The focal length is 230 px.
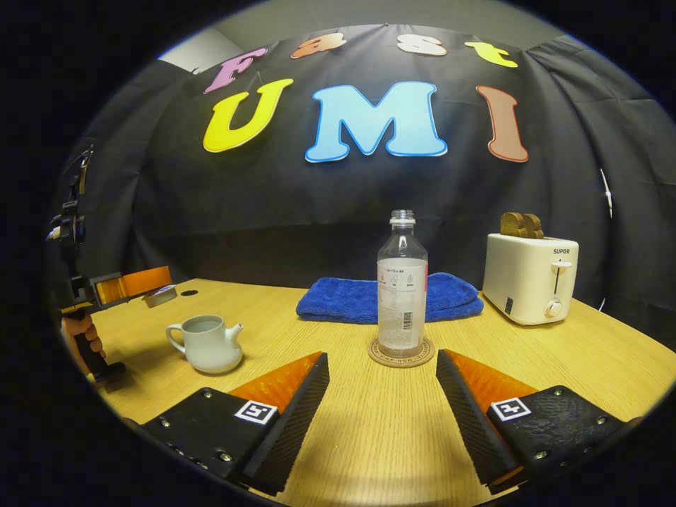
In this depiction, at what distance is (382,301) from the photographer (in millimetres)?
246

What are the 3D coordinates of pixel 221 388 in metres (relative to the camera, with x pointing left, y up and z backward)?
(0.148, -0.172, -0.190)

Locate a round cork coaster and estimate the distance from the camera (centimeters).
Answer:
(403, 362), 23.6 centimeters

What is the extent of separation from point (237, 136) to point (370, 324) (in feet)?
2.173

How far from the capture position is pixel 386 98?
18.23 inches

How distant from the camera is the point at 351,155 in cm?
49.7

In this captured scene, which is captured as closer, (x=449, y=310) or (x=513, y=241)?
(x=513, y=241)

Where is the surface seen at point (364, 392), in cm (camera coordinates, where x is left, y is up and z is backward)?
(-2.0, -16.7, -19.4)

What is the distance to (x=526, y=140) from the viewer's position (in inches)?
15.84

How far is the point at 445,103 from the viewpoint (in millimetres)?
433

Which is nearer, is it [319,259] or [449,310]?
[449,310]

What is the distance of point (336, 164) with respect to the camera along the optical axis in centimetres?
50.7

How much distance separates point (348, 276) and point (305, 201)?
9.17 inches

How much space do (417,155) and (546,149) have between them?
0.464m

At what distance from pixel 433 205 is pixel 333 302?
33.4cm

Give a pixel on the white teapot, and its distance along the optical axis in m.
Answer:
(206, 344), 0.207 m

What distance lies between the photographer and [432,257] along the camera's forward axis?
498 millimetres

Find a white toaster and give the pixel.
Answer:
[530,279]

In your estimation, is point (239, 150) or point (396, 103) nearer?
point (396, 103)

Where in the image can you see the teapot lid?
[160, 296]

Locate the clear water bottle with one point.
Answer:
(402,289)

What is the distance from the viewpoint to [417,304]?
23.3cm
